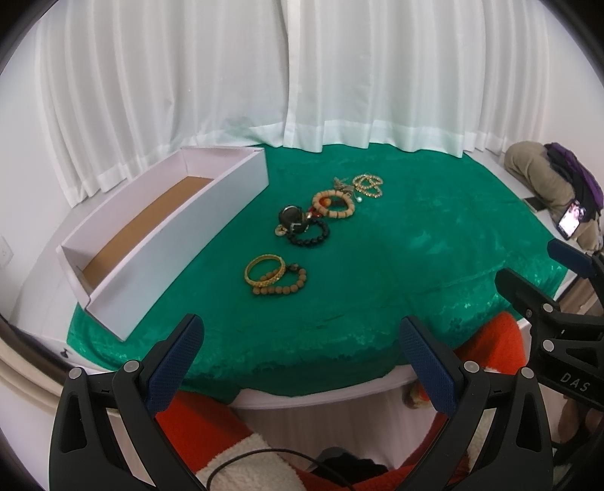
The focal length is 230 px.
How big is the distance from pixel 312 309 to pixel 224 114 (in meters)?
0.710

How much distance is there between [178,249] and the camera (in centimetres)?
36.4

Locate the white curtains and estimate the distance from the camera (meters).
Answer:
(302, 76), 0.577 meters

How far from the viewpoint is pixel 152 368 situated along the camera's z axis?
6.2cm

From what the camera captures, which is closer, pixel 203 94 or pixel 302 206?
pixel 302 206

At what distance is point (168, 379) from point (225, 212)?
418 mm

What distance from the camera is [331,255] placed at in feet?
1.264

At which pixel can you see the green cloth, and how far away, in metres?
(378,264), 0.360 metres

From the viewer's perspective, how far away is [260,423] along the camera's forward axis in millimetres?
652

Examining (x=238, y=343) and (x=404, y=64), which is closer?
(x=238, y=343)

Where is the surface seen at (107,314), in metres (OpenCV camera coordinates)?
(-0.283, 0.095, 0.246)

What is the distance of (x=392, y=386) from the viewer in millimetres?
680

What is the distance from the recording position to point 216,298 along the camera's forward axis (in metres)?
0.337

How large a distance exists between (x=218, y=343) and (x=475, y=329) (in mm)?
419

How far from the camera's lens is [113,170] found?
2.376ft

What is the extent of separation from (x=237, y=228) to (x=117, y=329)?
298 millimetres

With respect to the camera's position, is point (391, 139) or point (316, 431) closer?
point (316, 431)

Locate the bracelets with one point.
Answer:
[276, 276]

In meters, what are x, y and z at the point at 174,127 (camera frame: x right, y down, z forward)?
(-0.446, -0.434, 0.662)

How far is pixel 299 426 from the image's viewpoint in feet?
2.101
